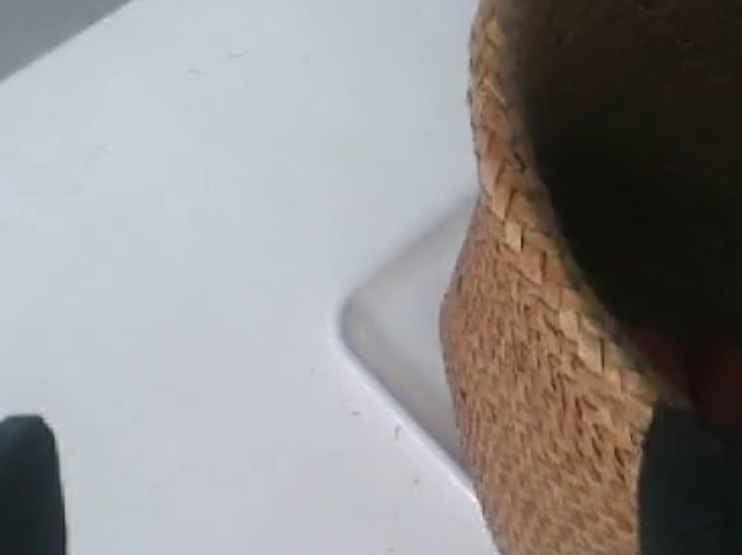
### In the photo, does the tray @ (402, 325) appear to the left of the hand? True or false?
false

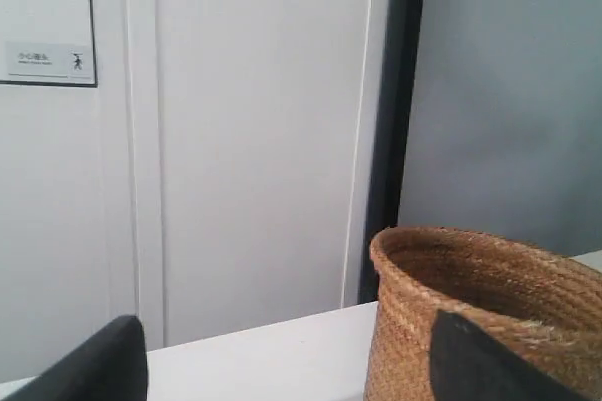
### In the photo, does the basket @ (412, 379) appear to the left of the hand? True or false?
false

